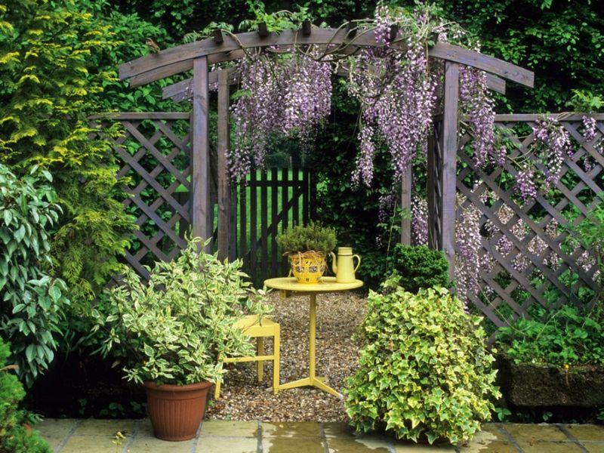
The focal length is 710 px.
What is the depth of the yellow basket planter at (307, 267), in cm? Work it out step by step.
Edge pixels: (289, 264), (326, 264)
Actual size ≈ 24.2 cm
Apparent size = 326 - 289 = 37 px
Distance = focal length · actual size / apparent size = 710 · 24.2 / 37 = 464.4 cm
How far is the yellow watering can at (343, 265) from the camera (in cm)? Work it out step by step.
Edge pixels: (345, 246), (345, 283)
Actual size ≈ 24.6 cm
Apparent size = 283 - 246 = 37 px
Distance = focal length · actual size / apparent size = 710 · 24.6 / 37 = 472.1 cm
